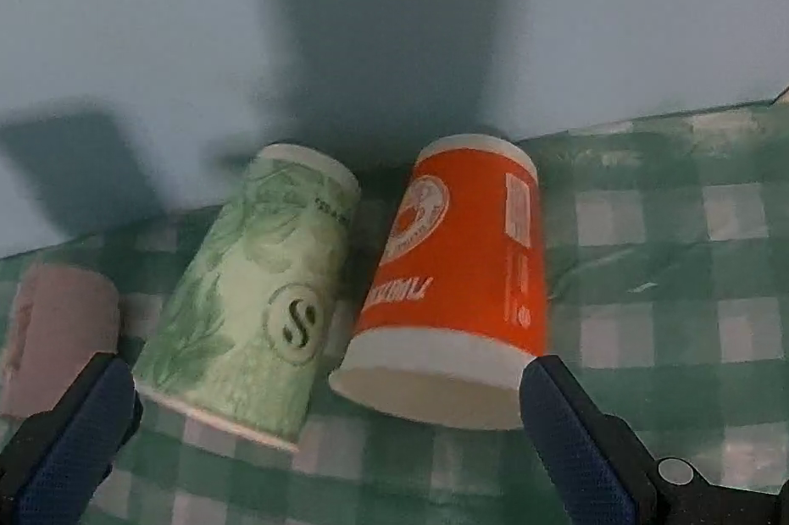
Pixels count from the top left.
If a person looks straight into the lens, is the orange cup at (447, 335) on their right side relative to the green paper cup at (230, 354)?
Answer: no
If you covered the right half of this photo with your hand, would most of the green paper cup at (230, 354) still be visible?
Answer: yes
